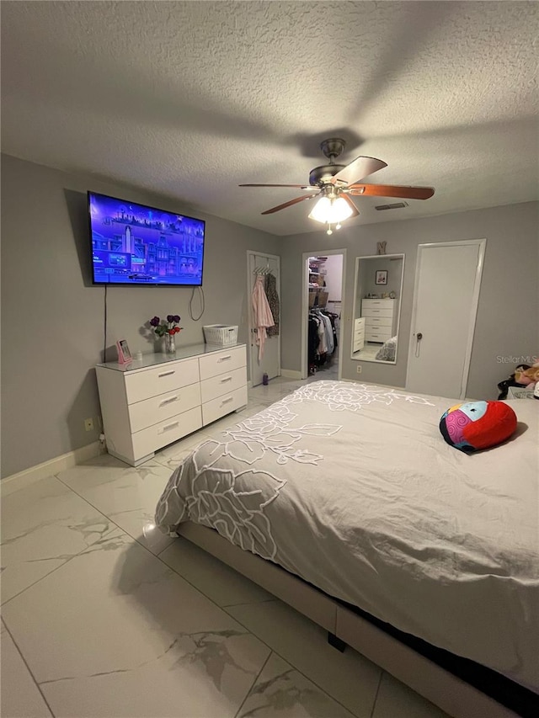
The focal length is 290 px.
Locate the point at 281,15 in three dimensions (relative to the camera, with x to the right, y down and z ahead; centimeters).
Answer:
(4, -121, 103)

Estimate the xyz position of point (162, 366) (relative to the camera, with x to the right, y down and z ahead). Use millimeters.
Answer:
(-951, 68, 2605)

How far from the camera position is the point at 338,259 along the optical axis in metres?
6.04

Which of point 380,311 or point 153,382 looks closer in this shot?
point 153,382

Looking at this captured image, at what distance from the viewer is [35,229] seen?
2.14m

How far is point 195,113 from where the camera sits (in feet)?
5.10

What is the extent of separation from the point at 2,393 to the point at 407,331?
4264mm

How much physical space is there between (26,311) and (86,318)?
41cm

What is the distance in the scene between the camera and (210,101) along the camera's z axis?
146cm

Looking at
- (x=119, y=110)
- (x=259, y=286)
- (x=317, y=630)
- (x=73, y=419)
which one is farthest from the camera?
(x=259, y=286)

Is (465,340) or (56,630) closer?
(56,630)

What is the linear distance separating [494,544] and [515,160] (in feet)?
8.48

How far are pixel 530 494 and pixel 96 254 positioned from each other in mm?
2997

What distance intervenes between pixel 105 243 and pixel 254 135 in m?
1.46

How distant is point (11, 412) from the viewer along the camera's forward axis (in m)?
2.14

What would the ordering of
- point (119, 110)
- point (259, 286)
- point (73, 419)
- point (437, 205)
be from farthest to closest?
point (259, 286), point (437, 205), point (73, 419), point (119, 110)

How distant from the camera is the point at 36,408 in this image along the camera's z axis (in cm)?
227

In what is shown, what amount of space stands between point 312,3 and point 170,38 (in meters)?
0.54

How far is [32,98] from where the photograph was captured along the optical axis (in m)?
1.43

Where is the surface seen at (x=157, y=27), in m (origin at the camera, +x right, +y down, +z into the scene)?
(-0.41, -1.22, 1.07)

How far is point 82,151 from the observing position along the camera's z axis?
6.40ft

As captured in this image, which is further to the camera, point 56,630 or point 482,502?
point 56,630

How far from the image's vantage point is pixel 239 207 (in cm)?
321
